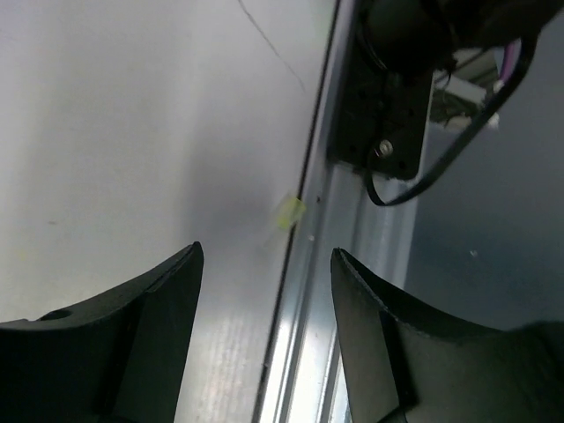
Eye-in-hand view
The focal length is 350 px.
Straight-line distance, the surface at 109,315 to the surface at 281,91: eight inches.
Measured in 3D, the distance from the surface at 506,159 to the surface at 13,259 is fourteen inches.
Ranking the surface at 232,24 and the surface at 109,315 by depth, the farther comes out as the surface at 232,24.
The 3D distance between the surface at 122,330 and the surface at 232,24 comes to eight inches.
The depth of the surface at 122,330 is three inches.
